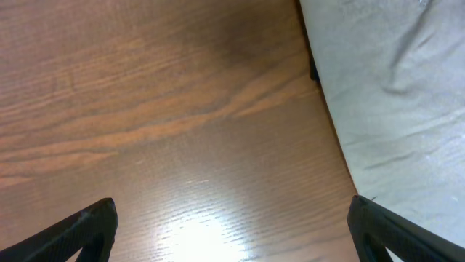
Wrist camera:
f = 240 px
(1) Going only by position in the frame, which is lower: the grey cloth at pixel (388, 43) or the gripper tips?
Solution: the gripper tips
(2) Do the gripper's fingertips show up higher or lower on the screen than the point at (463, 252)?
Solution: higher
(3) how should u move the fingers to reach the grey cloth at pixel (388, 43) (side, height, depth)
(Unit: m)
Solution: right by 0.153 m, up by 0.054 m, forward by 0.171 m
